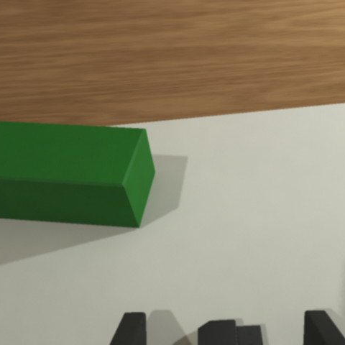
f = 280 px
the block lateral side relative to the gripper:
Left.
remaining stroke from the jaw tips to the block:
2.9 centimeters.
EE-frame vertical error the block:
Up 7.1 centimeters.
